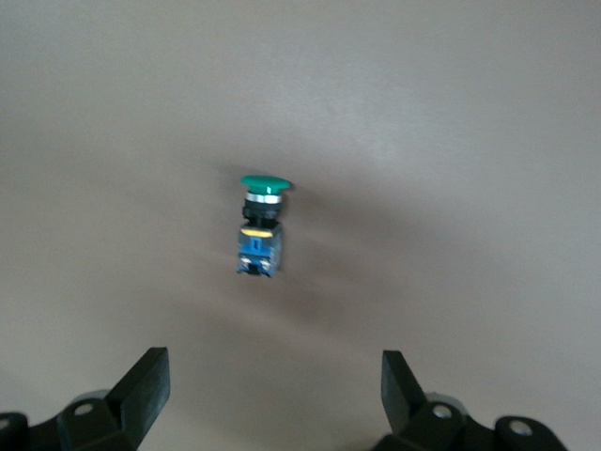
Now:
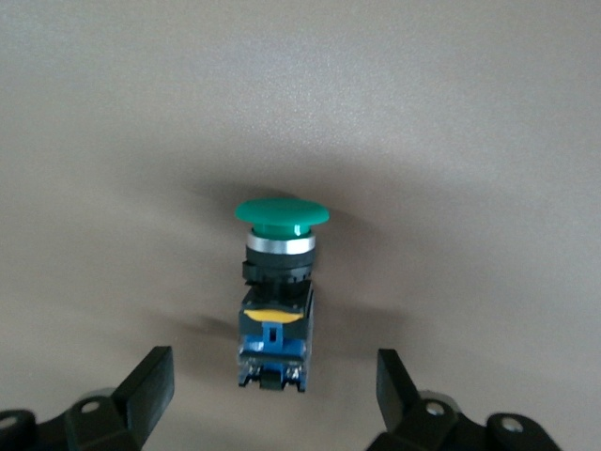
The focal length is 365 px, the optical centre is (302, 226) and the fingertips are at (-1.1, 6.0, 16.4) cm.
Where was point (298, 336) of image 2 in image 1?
[268, 245]
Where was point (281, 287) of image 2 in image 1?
[261, 221]
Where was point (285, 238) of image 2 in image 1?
[264, 194]
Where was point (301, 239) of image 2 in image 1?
[273, 195]
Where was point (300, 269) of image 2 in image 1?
[272, 211]
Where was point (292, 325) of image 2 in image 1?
[266, 239]
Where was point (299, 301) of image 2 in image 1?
[270, 228]
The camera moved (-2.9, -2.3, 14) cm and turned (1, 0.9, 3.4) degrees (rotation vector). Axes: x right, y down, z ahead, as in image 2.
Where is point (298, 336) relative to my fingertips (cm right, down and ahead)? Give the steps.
In image 1: (268, 245)
Lens distortion: small
Without the rotation = (268, 245) rotated by (-1, -0.9, -3.4) degrees = (264, 254)
Disparity in y = 254 - 336 = -82 px
Pixels from centre = 254 - 226 = 28 px
Depth = (focal length × move down - pixels from centre × move ahead) / disparity = (365 × (-2.3) - 28 × 14) / (-82) = (-839.5 - 392) / (-82) = -1231.5 / (-82) = 15.0 cm
Right of the camera = (x - centre x) × depth / focal length = (298 - 302) × 15.0 / 365 = -0.2 cm
Down from the camera = (y - centre y) × depth / focal length = (336 - 226) × 15.0 / 365 = 4.5 cm
Offset = (right, down, depth) - fingertips = (-0.2, 4.5, 15.0) - (-1.1, 6.0, 16.4) = (0.9, -1.5, -1.4) cm
Is that point where the fingertips would close? maybe
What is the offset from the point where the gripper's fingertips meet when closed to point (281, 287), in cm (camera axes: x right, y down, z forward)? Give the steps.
In image 1: (261, 221)
Lens distortion: small
Without the rotation = (261, 221) rotated by (-1, -0.9, -3.4) degrees = (255, 230)
Disparity in y = 230 - 287 = -57 px
Pixels from centre = 230 - 226 = 4 px
Depth = (focal length × move down - pixels from centre × move ahead) / disparity = (365 × (-2.3) - 4 × 14) / (-57) = (-839.5 - 56) / (-57) = -895.5 / (-57) = 15.7 cm
Right of the camera = (x - centre x) × depth / focal length = (281 - 302) × 15.7 / 365 = -0.9 cm
Down from the camera = (y - centre y) × depth / focal length = (287 - 226) × 15.7 / 365 = 2.6 cm
Offset = (right, down, depth) - fingertips = (-0.9, 2.6, 15.7) - (-1.1, 6.0, 16.4) = (0.2, -3.4, -0.7) cm
Is that point where the fingertips would close? no
